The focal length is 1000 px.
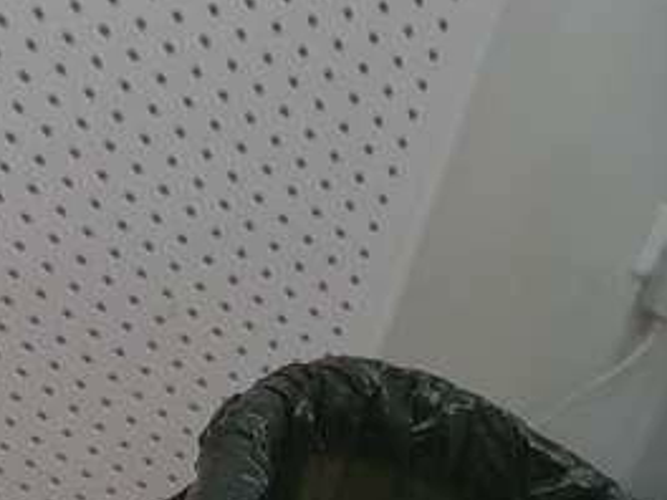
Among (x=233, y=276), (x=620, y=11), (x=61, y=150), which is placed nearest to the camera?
(x=61, y=150)

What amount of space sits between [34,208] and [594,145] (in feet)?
2.62

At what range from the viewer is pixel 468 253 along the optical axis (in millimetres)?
1175

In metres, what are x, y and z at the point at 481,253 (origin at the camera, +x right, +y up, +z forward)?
(0.162, -0.007, 1.179)

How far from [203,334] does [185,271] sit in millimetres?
39

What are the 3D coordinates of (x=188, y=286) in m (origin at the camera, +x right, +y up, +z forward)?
(-0.081, -0.021, 0.549)

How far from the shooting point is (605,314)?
1.24m

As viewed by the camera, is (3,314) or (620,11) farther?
(620,11)

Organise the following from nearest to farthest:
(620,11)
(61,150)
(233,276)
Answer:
(61,150) < (233,276) < (620,11)

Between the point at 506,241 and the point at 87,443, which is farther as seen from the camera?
the point at 506,241

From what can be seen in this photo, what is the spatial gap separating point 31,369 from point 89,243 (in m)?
0.08

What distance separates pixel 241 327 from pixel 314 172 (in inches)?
3.75

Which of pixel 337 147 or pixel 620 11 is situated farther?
pixel 620 11

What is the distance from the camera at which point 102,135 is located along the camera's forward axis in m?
0.51

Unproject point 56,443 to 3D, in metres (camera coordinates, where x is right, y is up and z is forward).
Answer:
(-0.159, -0.112, 0.554)

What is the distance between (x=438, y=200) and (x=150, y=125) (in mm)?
658

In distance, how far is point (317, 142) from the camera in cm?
54.6

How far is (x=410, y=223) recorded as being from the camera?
598 mm

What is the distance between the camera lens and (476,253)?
3.863 ft

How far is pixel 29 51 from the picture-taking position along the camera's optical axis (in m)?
0.49

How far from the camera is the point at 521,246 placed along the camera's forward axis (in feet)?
3.90

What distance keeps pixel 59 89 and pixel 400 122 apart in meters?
0.18

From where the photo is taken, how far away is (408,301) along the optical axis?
3.839 ft
